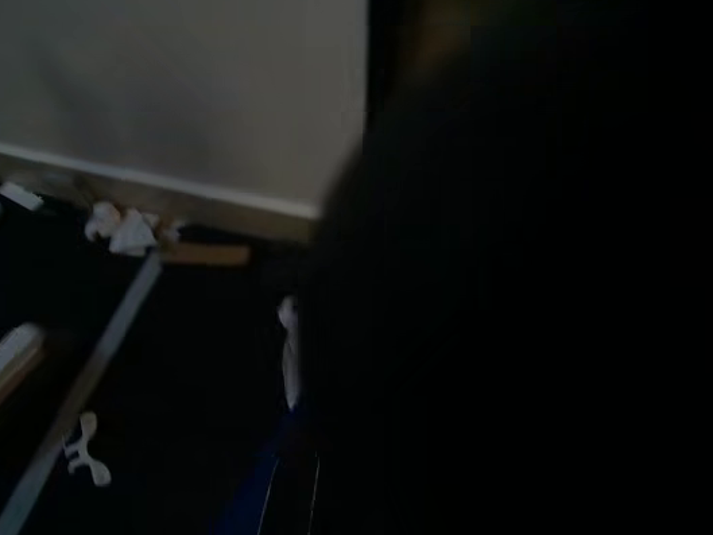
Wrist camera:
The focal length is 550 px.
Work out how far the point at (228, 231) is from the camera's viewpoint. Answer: Roughly 863 mm.
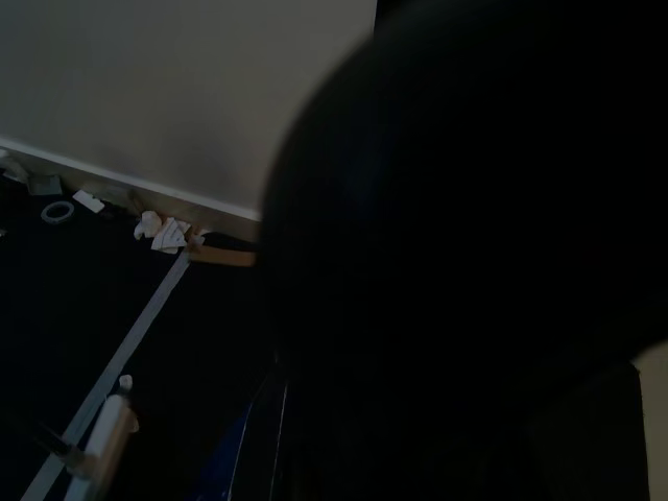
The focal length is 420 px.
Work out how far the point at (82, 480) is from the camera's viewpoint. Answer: Roughly 575 mm.
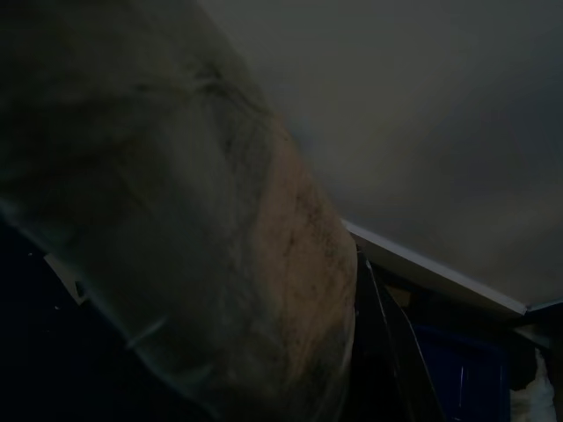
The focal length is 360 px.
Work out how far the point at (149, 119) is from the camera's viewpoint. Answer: Roughly 72 mm.
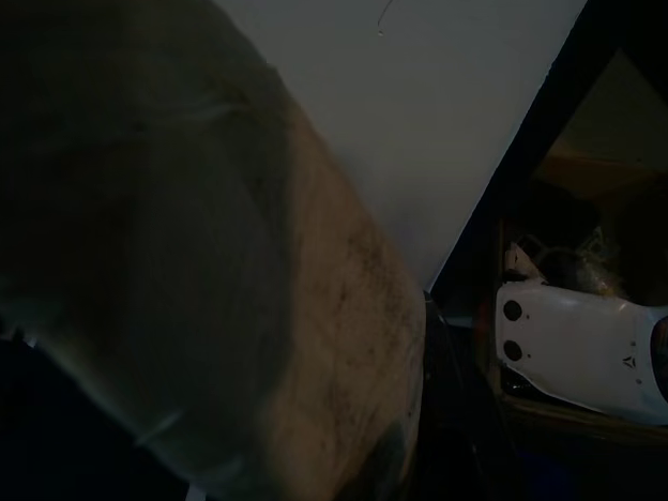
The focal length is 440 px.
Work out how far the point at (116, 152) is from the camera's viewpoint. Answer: Roughly 70 mm.
